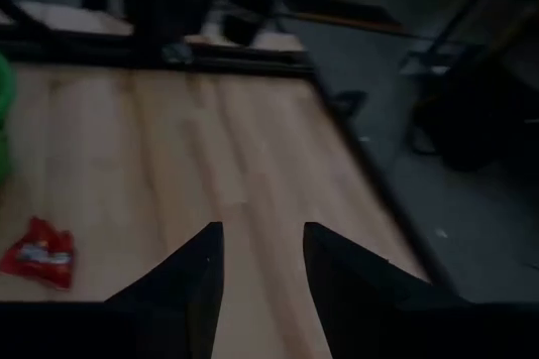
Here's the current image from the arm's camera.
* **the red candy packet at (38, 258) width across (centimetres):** 7
